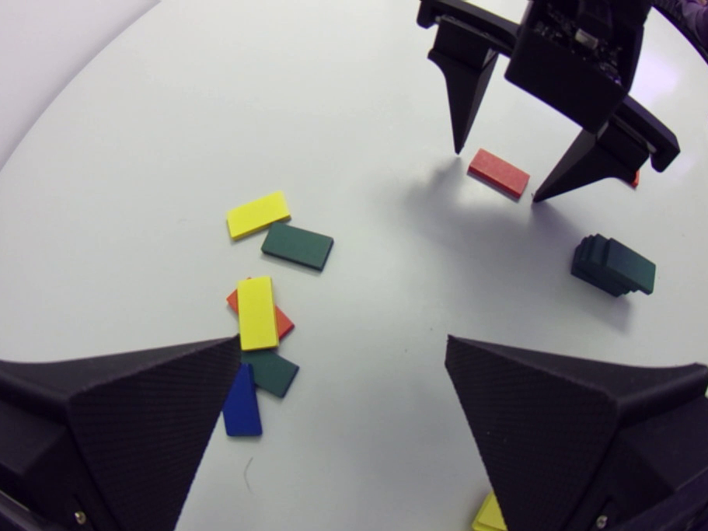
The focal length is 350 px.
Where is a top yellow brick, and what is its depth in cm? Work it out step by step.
Pixel: (264, 211)
Endpoints: (229, 226), (285, 203)
Size in the image = √((285 - 229)² + (226 - 203)²) = 61 px
True size ≈ 4.1 cm
Depth = focal length × true size / size in the image = 350 × 4.1 / 61 = 23.5 cm
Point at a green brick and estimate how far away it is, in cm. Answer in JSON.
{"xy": [291, 243], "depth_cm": 21.8}
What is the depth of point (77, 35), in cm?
36.5
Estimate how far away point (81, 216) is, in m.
0.260
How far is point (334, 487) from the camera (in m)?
0.162
